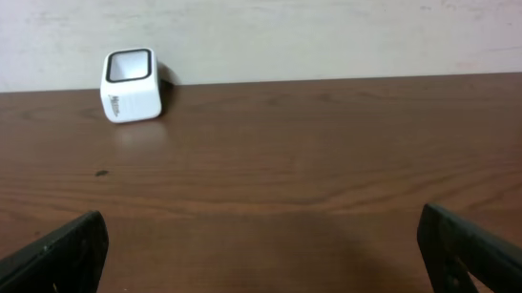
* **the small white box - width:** 9 cm
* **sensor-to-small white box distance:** 48 cm
